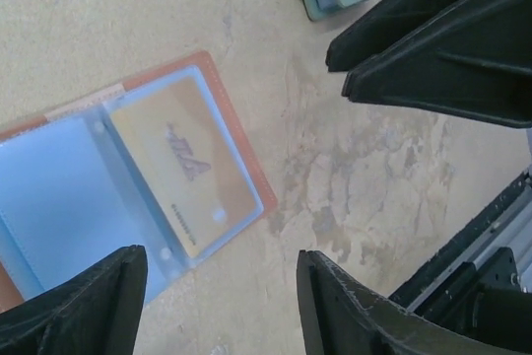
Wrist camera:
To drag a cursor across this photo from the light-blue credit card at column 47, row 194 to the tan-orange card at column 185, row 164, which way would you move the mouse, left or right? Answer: right
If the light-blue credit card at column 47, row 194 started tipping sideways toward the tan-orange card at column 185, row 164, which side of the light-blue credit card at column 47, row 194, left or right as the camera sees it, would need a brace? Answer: right
